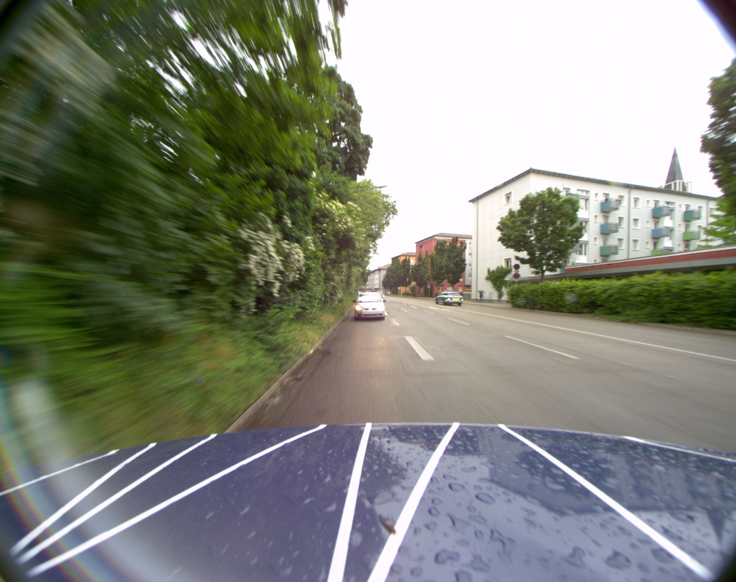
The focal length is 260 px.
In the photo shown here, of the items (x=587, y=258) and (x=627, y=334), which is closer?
(x=627, y=334)

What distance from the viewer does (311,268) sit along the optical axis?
7626 mm

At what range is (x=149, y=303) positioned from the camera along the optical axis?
2.67 metres

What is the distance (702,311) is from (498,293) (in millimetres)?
23706

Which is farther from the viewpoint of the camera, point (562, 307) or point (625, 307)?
point (562, 307)

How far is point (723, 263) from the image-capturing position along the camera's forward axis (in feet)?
39.2

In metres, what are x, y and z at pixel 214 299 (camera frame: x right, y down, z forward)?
(-2.57, 0.09, 4.28)

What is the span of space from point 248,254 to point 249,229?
0.65 m

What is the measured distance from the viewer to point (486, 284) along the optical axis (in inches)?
1432

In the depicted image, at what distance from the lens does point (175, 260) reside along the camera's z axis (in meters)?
3.00

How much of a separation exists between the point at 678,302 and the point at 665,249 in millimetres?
34508

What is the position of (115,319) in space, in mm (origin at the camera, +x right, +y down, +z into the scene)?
(-2408, 239, 2450)

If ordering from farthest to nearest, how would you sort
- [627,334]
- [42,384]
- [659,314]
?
[659,314] → [627,334] → [42,384]

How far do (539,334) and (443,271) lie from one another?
42127mm

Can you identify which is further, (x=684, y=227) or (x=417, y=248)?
(x=417, y=248)

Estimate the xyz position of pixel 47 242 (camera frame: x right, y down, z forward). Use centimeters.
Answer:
(-287, -46, 230)

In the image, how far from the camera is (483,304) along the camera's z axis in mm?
30804

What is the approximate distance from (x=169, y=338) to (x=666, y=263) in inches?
992

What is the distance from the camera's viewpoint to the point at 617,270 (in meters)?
17.3

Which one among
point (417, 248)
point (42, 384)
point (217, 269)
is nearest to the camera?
point (42, 384)

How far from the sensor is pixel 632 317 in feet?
43.8

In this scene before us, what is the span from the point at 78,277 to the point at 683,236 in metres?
58.1

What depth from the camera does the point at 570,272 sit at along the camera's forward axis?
24.5m
